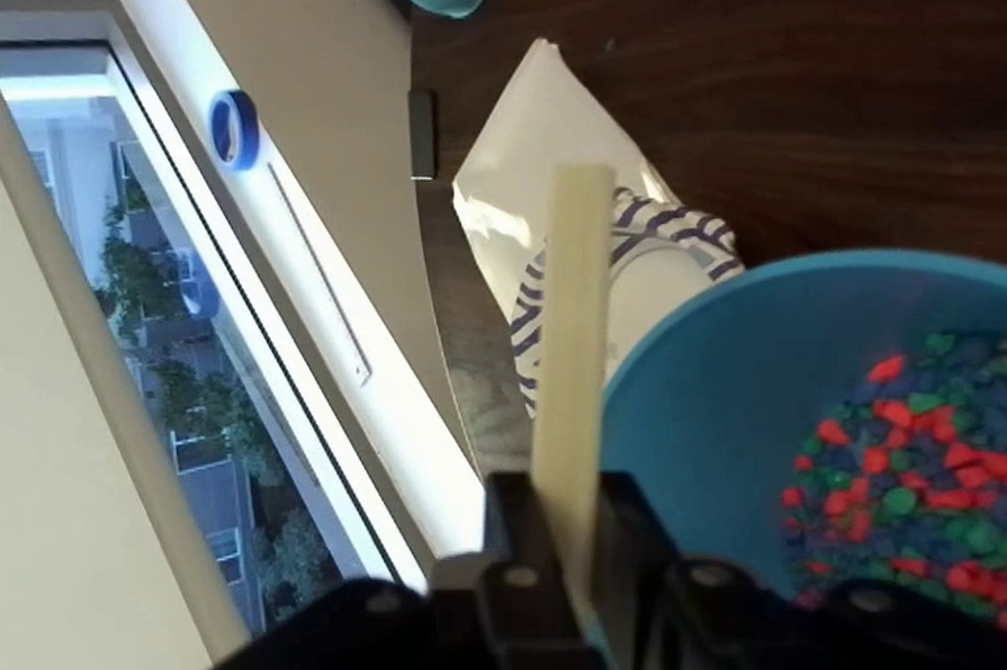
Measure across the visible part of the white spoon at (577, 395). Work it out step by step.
True size ≈ 1.1 cm
Edges: (537, 392), (604, 397)
Size in the image = √((604 − 537)² + (397 − 392)²) = 67 px
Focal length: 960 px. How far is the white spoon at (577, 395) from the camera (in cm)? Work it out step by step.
Depth = focal length × true size ÷ size in the image = 960 × 1.1 ÷ 67 = 15.8 cm
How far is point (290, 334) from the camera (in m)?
1.136
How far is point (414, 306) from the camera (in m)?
1.036
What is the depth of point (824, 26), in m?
0.354
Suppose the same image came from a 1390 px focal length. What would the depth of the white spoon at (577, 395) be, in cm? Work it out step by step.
Depth = focal length × true size ÷ size in the image = 1390 × 1.1 ÷ 67 = 22.8 cm
